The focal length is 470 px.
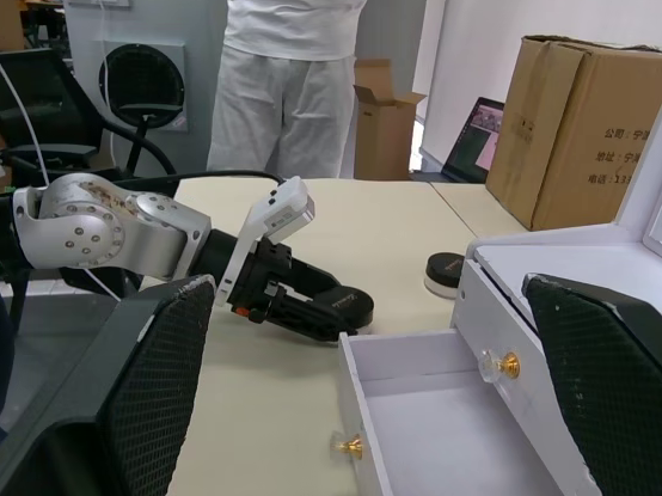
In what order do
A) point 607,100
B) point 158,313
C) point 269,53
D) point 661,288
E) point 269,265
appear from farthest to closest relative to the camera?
point 269,53
point 607,100
point 269,265
point 661,288
point 158,313

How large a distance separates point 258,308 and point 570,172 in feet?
1.498

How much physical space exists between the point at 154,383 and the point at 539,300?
0.078 meters

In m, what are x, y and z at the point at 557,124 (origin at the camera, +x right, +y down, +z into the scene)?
(0.280, -0.152, 0.575)

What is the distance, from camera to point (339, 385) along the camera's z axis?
35.2cm

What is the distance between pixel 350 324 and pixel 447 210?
1.207ft

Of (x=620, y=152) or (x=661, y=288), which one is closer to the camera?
(x=661, y=288)

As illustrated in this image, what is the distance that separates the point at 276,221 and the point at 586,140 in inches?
17.40

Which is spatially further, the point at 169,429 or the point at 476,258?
the point at 476,258

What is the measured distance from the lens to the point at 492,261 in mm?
294

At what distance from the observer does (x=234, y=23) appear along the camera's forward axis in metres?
1.095

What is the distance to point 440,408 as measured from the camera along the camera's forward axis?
0.323 m

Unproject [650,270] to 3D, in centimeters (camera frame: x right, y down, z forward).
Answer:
(20.3, 1.4, 29.5)

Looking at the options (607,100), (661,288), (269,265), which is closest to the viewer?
(661,288)

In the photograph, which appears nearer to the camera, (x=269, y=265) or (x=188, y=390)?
(x=188, y=390)

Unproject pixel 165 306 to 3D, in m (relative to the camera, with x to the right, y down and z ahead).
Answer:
(-0.026, 0.009, 0.075)

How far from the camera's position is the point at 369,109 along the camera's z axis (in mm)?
1105

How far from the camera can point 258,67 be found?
1.110 m

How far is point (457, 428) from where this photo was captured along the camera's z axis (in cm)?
30.8

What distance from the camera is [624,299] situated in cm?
7.9

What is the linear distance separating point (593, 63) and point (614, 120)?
0.081 m

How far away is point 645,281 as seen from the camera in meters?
0.283

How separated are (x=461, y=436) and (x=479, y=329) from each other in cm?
7.3
